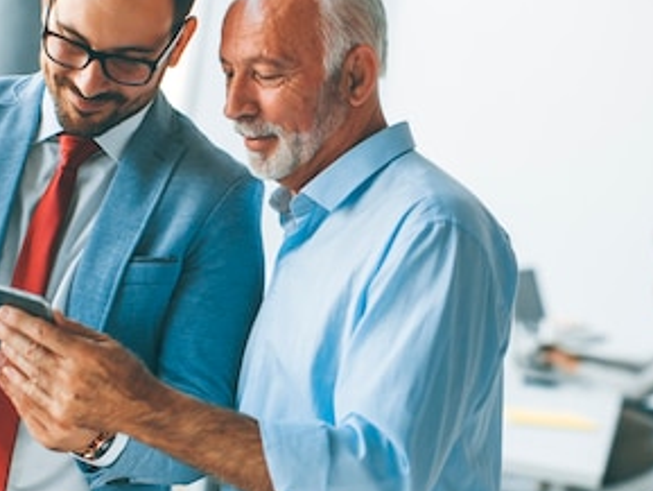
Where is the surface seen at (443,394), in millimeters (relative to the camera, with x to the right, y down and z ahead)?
(139, 177, 1730)

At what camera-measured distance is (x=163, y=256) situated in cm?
197

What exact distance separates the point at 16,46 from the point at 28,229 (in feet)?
8.30

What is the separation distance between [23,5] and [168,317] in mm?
2664

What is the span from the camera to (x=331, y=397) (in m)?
1.90

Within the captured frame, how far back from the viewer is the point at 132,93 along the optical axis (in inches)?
77.4

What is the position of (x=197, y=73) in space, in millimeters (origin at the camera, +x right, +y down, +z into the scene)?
(-424, -566, 4831)

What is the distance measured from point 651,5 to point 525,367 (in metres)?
3.10

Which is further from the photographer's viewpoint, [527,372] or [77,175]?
[527,372]

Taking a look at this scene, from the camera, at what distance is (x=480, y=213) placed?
1857 millimetres

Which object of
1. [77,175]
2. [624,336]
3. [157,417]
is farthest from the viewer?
[624,336]

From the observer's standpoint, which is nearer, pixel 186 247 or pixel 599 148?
pixel 186 247

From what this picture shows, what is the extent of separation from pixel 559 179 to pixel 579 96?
50 centimetres

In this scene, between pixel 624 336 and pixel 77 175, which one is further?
pixel 624 336

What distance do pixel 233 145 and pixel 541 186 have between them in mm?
4114

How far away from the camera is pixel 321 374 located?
1896 millimetres

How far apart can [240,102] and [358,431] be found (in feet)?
1.79

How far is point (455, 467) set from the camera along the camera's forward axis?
1921 millimetres

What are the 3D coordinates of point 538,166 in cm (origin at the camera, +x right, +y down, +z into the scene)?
(126, -47, 864)

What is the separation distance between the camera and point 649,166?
8363 millimetres

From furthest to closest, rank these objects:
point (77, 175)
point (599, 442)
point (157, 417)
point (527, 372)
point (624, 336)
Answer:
point (624, 336)
point (527, 372)
point (599, 442)
point (77, 175)
point (157, 417)

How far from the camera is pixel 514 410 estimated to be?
5023 mm

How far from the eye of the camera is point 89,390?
5.57 feet
